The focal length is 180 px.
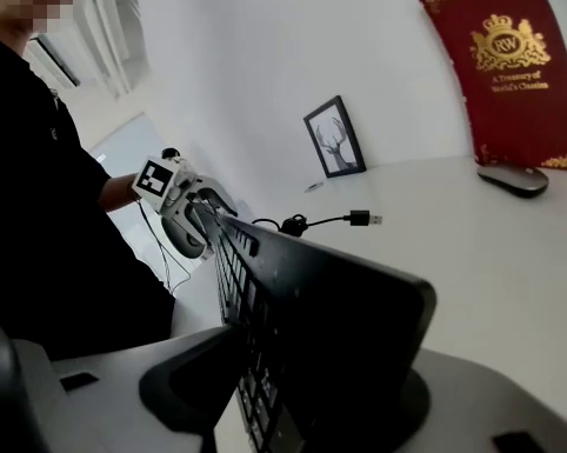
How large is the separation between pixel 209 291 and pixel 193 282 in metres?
0.13

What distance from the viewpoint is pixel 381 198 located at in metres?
0.28

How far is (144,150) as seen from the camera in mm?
1918

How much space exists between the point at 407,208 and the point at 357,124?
0.30 m

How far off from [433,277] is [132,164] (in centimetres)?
287.1

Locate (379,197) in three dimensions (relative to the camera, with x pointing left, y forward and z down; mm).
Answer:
(-165, 287, -53)

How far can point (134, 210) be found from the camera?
6.352 feet

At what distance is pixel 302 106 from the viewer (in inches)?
19.39

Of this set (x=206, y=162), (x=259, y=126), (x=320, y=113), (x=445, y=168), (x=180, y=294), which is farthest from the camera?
(x=206, y=162)

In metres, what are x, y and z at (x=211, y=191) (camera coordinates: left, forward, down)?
(0.146, 0.348, -0.073)

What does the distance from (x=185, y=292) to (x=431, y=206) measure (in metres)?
0.52

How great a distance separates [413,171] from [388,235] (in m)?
0.21

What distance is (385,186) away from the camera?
310 mm

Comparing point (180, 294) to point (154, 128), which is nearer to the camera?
point (180, 294)

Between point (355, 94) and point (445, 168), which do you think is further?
point (355, 94)

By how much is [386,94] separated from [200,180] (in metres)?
0.42

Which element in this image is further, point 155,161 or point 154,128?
point 154,128

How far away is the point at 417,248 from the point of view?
15.4 centimetres

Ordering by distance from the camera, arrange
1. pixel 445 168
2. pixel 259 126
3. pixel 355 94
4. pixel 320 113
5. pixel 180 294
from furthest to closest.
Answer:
pixel 259 126 > pixel 320 113 > pixel 180 294 > pixel 355 94 > pixel 445 168

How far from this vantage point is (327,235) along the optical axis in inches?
10.63

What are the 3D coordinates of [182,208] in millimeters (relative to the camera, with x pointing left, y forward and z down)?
(196, 324, -37)

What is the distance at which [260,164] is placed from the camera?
0.94 meters

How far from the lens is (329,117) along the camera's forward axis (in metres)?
0.44
